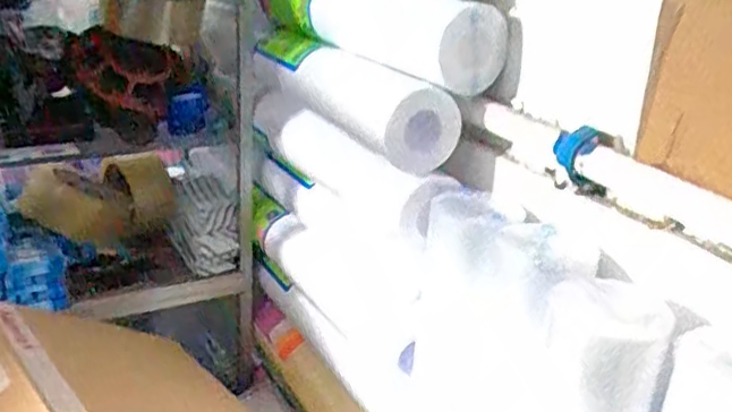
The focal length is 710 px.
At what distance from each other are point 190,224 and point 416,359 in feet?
1.147

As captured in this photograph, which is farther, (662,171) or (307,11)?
(307,11)

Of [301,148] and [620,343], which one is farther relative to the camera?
[301,148]

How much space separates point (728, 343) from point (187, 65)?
0.625m

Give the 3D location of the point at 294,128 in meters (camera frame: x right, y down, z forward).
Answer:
(-0.064, -0.069, 0.636)

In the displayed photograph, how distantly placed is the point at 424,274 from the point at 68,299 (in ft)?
1.342

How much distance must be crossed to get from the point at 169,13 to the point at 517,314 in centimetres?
42.0

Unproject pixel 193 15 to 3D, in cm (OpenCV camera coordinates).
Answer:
(-16.8, -18.5, 69.3)

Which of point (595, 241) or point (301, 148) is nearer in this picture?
point (595, 241)

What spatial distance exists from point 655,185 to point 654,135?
0.029m

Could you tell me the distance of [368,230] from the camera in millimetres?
569

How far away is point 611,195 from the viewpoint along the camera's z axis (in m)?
0.425

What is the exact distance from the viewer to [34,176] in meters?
0.796

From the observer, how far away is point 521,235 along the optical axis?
0.420 m

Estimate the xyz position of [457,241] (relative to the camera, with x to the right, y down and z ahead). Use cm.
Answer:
(6.0, 2.3, 46.7)

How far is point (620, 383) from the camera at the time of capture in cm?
34.7

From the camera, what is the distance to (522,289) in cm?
40.5

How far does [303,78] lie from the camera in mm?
583

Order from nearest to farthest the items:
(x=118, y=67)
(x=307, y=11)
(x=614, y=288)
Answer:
(x=614, y=288), (x=307, y=11), (x=118, y=67)

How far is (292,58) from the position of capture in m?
0.607

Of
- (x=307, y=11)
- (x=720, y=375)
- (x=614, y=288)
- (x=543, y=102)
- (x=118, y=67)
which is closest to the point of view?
(x=720, y=375)

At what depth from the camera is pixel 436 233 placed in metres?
0.482

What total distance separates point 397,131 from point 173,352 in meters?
0.365
